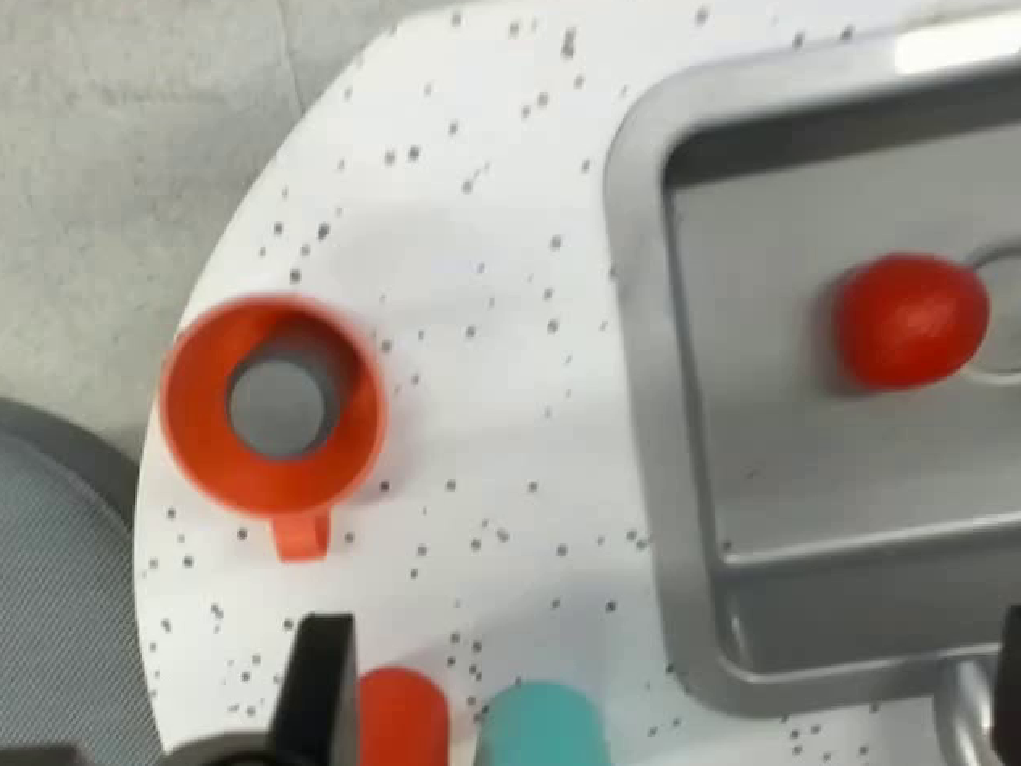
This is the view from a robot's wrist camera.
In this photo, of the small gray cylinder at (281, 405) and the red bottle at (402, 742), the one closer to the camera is the small gray cylinder.
